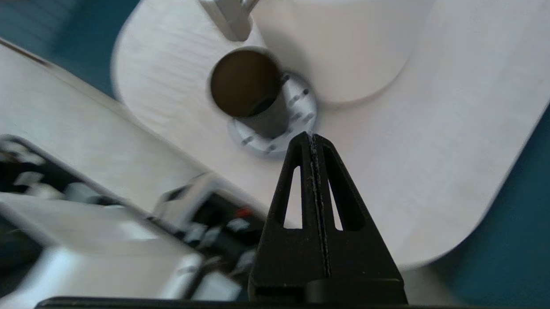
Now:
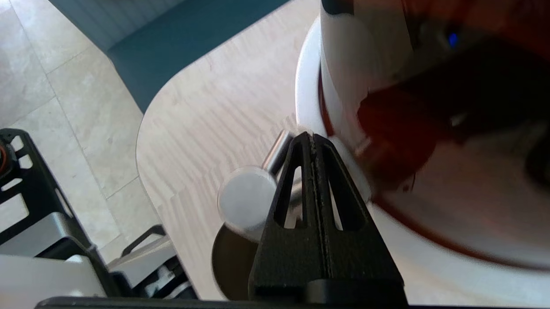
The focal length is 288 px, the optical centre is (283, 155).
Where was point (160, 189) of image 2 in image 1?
[156, 120]
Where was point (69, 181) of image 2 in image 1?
hidden
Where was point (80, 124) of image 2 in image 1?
[55, 144]
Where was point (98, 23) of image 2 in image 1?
[22, 29]
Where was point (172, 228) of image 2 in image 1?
[181, 142]
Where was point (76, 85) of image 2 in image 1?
[31, 110]
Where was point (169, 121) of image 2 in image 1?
[139, 67]
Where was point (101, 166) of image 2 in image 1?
[94, 172]
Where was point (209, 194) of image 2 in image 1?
[197, 106]
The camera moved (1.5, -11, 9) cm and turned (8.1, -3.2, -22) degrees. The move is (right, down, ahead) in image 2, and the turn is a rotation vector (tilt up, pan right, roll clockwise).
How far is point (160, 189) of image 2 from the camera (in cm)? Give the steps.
In image 1: (156, 120)
Lens distortion: small
Without the rotation = (156, 120) rotated by (-8.1, 3.2, 22) degrees = (190, 120)
Shift in y = 120 − 189 = -69 px
Pixels from centre = 120 − 155 = -35 px
Depth = (focal length × move down − pixels from centre × move ahead) ÷ shift = (288 × (-11) − (-35) × 9) ÷ (-69) = (-3168 − (-315)) ÷ (-69) = -2853 ÷ (-69) = 41.3 cm
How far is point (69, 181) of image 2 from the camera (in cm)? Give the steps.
In image 1: hidden, so can't triangulate
Estimated depth ≈ 132.9 cm
